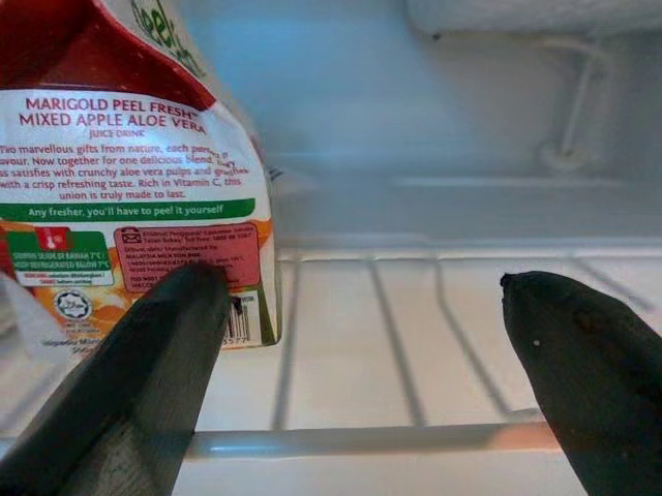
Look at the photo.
<question>For this image, determine the depth of the spot at x=178, y=156. Spell it out.</question>
<answer>Ten centimetres</answer>
<question>Next: the spot at x=166, y=409 or the spot at x=84, y=156, which is closer to the camera?</question>
<answer>The spot at x=166, y=409</answer>
<question>Find the distance between the spot at x=166, y=409 and the spot at x=93, y=270. Spell it out.</question>
<answer>Five centimetres</answer>
<question>So how far away from us is the spot at x=58, y=149 in this picture? Spell it out.</question>
<answer>Nine centimetres</answer>
<question>Identify the one closer to the camera: the spot at x=550, y=337 or the spot at x=93, y=270.</question>
<answer>The spot at x=550, y=337</answer>
<question>Is the spot at x=525, y=358 less than 5 centimetres away from where the picture was taken? Return a boolean.</question>
<answer>False</answer>
